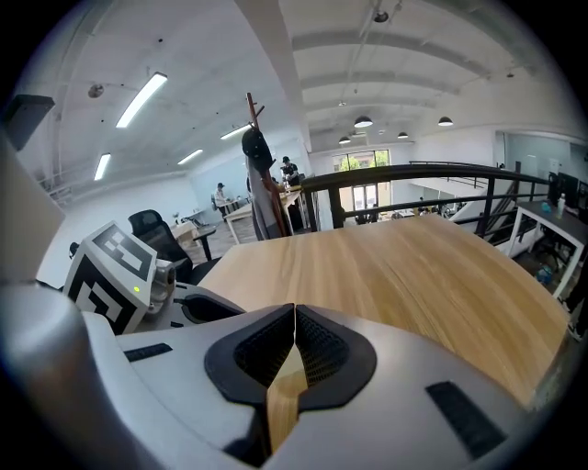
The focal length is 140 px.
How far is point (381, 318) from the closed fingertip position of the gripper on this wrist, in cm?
25.2

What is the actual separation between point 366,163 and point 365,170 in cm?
645.7

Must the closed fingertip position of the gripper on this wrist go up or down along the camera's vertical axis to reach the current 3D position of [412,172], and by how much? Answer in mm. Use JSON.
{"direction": "up", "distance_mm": 406}

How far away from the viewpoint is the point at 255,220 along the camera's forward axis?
40.28 inches

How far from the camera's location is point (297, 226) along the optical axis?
9.184ft

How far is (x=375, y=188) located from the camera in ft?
18.543

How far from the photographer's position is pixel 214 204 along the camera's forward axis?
15.415 ft

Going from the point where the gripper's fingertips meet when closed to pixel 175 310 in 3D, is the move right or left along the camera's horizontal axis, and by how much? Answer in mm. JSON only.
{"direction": "left", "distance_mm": 124}

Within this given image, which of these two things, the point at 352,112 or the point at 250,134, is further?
the point at 352,112

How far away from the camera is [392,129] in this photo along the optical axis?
4352 millimetres

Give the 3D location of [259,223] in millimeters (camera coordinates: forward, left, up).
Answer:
(1018, 263, 94)

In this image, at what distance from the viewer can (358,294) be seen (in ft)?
1.003

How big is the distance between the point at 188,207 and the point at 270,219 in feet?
18.717

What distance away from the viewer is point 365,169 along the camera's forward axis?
0.643m

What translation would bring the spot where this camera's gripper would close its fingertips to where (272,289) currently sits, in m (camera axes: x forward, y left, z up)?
(0.281, 0.058, -0.105)

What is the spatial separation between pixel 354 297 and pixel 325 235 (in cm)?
36.7

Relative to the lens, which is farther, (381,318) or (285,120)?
(285,120)

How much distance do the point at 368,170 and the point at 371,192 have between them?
6.205 metres

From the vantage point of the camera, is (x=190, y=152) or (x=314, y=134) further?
(x=314, y=134)

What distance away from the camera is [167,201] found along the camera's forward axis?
3.937m

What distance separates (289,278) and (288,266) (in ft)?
0.205

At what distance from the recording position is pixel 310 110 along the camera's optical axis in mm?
3620

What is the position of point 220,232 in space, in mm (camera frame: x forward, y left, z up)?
(4122, 2357, 105)

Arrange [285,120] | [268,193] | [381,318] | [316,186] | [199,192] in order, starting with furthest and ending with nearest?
[199,192] > [285,120] > [268,193] > [316,186] > [381,318]

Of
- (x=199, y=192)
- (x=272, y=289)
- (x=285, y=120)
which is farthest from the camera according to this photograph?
(x=199, y=192)

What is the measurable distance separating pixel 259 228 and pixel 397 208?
0.954 meters

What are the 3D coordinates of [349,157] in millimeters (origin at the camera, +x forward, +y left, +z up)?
(5607, -2535, 3622)
